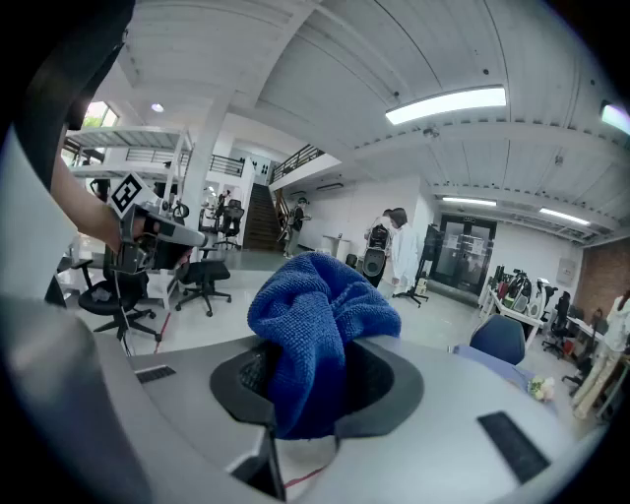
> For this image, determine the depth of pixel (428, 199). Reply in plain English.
The depth of pixel (428, 199) is 3.408 m.
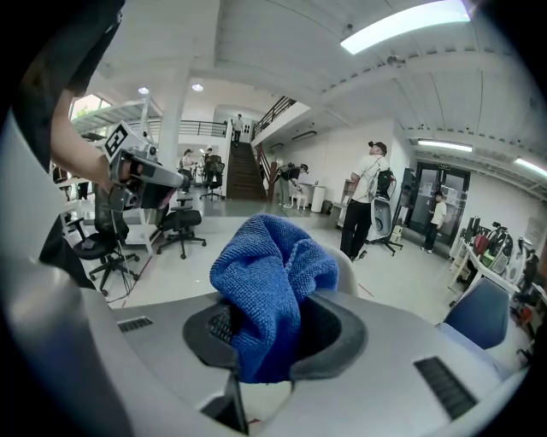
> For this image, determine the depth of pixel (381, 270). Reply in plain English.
The depth of pixel (381, 270) is 1.717 m.
